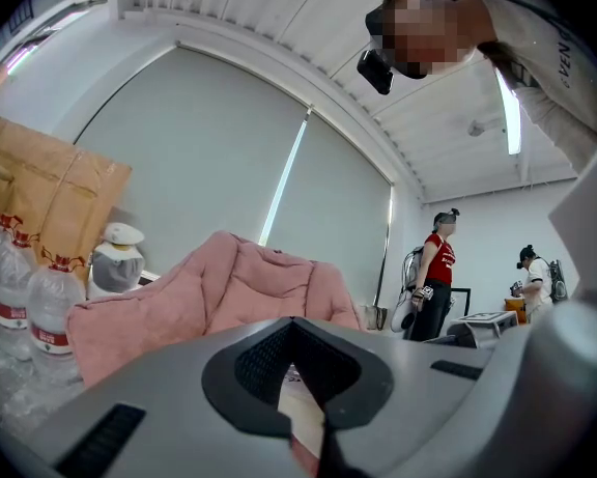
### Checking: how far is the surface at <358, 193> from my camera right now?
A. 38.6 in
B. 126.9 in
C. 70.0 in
C

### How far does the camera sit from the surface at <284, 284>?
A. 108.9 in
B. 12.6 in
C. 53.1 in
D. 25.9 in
D

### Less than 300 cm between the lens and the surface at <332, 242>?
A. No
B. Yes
B

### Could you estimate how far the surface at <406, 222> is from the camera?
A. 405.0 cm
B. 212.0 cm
B

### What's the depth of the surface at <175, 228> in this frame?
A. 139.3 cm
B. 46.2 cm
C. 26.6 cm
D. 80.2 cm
D

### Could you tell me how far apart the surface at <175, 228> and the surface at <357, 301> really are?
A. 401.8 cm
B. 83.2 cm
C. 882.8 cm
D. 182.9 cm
D

